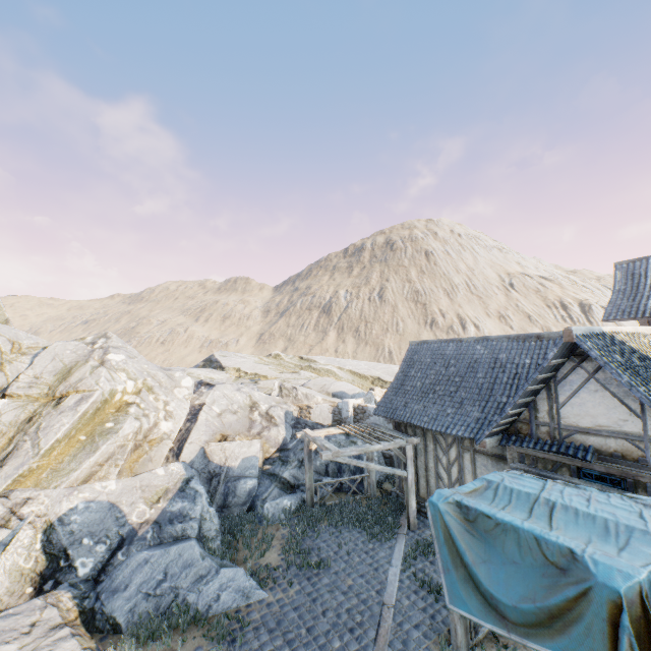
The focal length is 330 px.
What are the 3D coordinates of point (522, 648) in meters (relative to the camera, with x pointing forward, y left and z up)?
(6.61, -4.00, -6.56)

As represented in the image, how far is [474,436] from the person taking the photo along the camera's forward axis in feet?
32.1

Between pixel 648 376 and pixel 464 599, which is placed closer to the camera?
pixel 464 599

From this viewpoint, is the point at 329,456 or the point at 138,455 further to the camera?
the point at 138,455

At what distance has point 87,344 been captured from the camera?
15.9 meters

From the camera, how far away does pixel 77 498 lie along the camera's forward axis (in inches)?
398

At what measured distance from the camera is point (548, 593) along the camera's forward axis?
15.7 ft

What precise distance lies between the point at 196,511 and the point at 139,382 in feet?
22.6

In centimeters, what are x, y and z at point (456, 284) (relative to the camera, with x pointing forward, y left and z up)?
(7694, -3090, 974)

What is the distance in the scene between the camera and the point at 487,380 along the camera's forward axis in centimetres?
1096

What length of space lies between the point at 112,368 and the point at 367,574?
1306cm

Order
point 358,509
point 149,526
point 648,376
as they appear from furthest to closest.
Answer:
point 358,509
point 149,526
point 648,376

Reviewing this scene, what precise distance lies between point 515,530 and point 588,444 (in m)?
3.72

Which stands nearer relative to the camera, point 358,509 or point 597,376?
point 597,376

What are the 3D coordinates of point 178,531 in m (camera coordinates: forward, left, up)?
(10.08, 4.55, -6.38)

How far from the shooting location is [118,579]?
27.6 feet

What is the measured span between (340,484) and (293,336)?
2502 inches

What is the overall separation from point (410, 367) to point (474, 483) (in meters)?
7.15

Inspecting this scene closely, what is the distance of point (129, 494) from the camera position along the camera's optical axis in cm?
1070

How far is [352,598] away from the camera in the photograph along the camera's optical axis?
320 inches

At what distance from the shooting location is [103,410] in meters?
13.1

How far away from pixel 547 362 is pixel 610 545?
3.69 metres

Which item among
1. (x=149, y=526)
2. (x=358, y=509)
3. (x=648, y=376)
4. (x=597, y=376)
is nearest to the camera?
(x=648, y=376)
